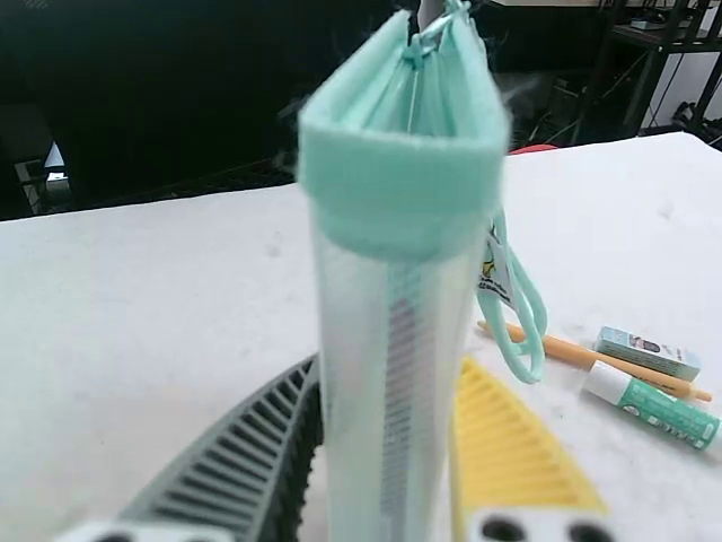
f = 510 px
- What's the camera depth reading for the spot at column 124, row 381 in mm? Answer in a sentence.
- From where the picture was taken, the spot at column 124, row 381 is about 291 mm away.
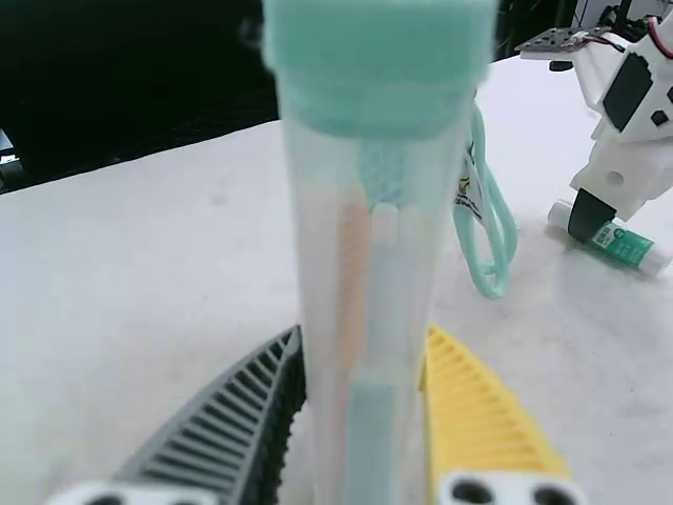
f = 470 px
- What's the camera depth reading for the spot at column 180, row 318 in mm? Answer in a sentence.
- From where the picture was taken, the spot at column 180, row 318 is about 294 mm away.
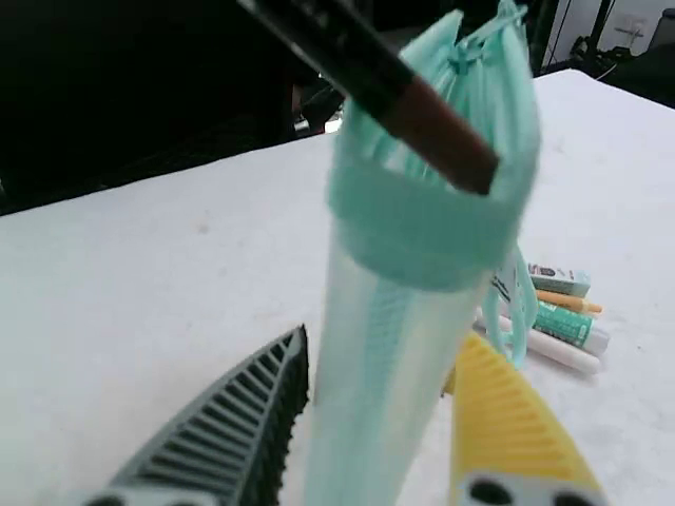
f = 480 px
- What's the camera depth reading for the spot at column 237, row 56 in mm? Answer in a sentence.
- From where the picture was taken, the spot at column 237, row 56 is about 618 mm away.
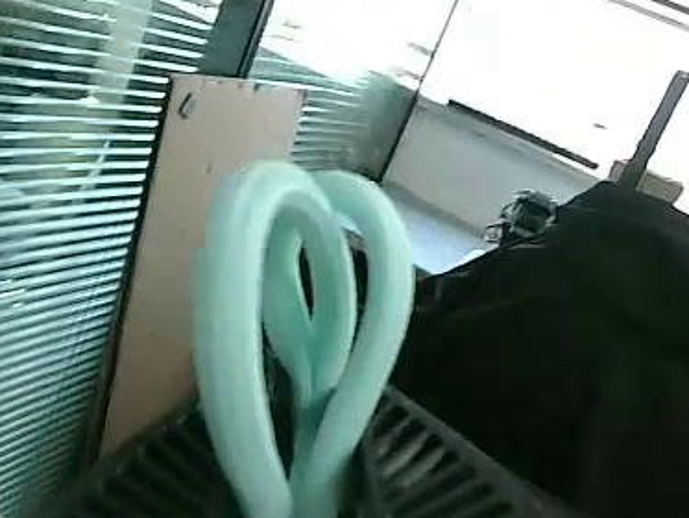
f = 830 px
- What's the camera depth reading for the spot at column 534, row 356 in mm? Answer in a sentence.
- From where the picture was taken, the spot at column 534, row 356 is about 794 mm away.
